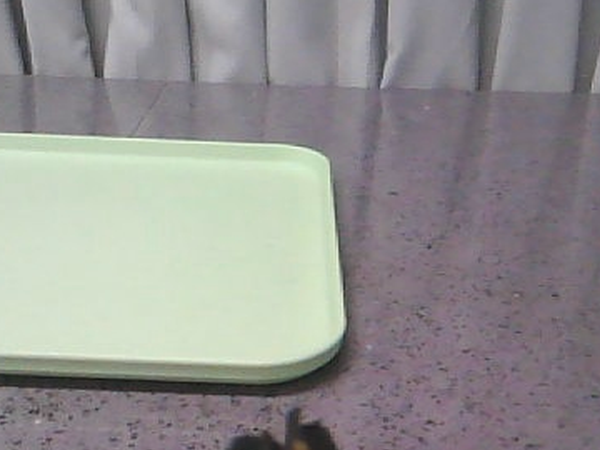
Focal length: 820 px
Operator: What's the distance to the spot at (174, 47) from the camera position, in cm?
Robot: 74.3
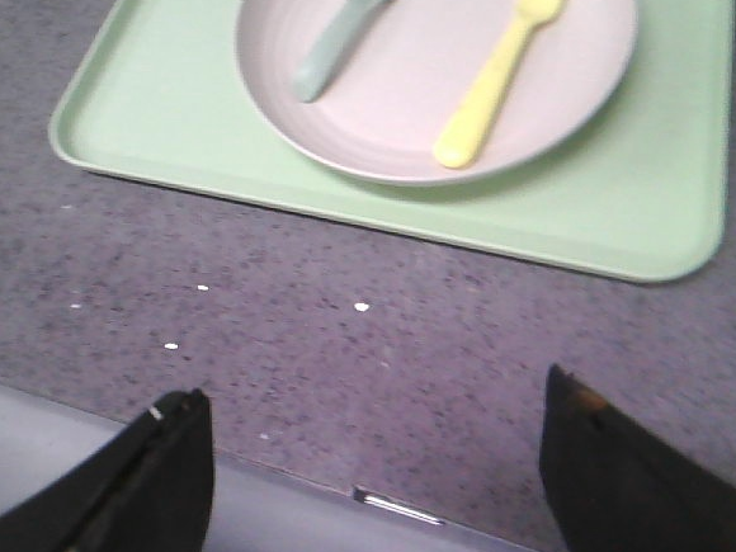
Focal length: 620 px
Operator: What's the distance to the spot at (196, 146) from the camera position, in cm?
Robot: 37.5
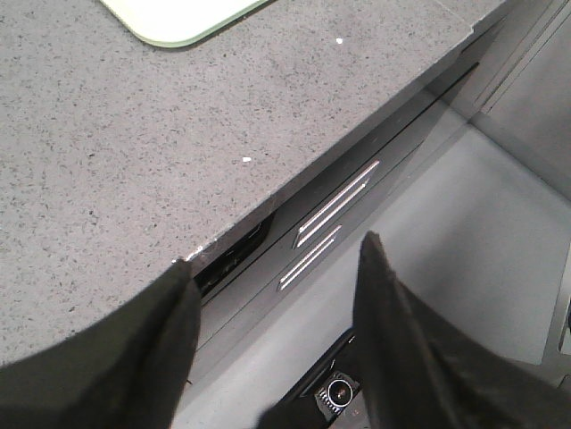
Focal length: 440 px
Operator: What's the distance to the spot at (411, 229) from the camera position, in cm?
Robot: 110.2
